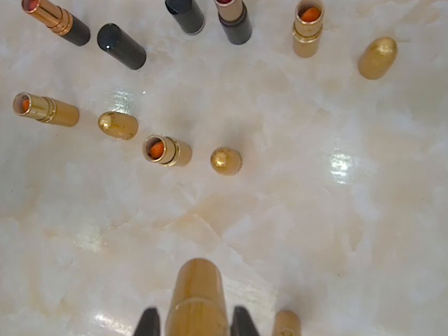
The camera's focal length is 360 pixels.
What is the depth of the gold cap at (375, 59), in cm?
22.2
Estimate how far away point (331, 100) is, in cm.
25.5
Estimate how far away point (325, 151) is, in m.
0.251
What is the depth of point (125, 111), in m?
0.295
